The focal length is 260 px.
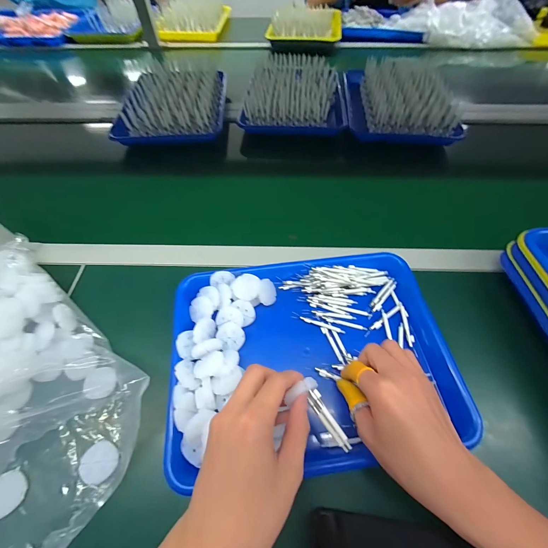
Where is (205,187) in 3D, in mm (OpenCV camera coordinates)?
(-209, -263, 798)

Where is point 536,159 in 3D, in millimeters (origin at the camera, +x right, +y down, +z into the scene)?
(1240, -542, 1239)

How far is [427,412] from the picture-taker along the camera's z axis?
0.728 ft

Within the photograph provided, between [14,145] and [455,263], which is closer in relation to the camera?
[455,263]

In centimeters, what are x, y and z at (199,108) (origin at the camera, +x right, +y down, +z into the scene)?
(-16.2, -35.9, 57.1)

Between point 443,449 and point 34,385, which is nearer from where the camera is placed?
point 443,449

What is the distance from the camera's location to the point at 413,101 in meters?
0.534

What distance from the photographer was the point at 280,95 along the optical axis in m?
0.569

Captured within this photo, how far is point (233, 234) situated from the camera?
888 mm

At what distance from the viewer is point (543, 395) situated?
32.4 centimetres

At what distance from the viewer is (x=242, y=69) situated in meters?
0.815

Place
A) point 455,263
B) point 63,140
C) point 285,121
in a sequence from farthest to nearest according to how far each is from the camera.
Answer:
1. point 63,140
2. point 285,121
3. point 455,263

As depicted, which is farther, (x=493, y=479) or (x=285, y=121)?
(x=285, y=121)

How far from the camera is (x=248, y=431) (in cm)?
18.6

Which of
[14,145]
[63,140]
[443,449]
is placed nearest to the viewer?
[443,449]

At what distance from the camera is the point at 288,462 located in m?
0.201

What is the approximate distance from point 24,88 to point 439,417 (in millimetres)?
2316

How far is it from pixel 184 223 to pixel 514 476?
2.774ft

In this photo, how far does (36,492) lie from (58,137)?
1.270 meters

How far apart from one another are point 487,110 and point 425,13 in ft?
1.886

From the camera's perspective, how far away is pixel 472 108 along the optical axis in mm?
1171

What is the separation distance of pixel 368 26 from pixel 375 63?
1.235 ft

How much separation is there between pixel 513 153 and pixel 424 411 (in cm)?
172.7
